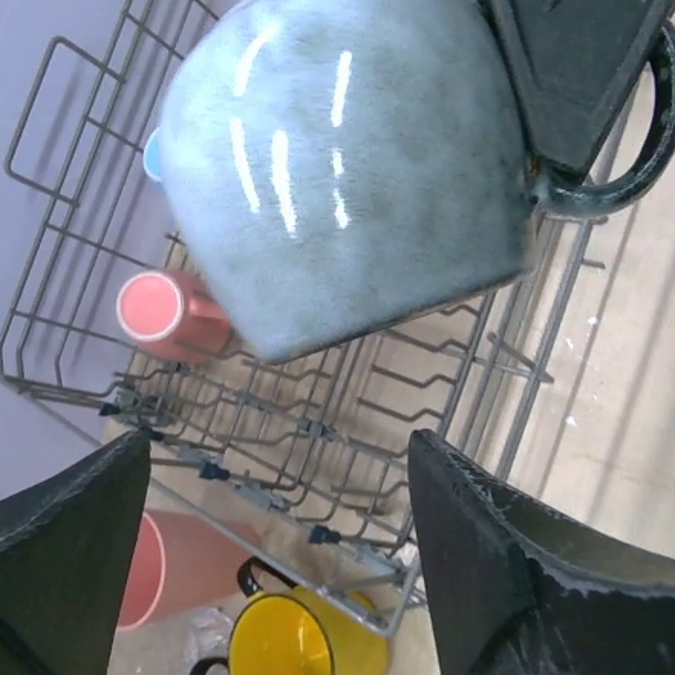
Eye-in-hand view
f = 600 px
Printing this photo line by line beginning at the top, would the pink cup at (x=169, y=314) start printing later than the yellow mug?
a. no
b. yes
a. no
If this camera image were flipped horizontally twice, which side of the pink cup would the yellow mug be on: right or left?
a. right
b. left
a. right
Zoomed in at the top of this image and scrolling down, which of the pink cup or the yellow mug comes into view first?
a. the pink cup
b. the yellow mug
a. the pink cup
An arm moving in from the image's right side grabs the first object it reaches horizontally. Which is it, the yellow mug or the pink cup?
a. the pink cup
b. the yellow mug
b. the yellow mug
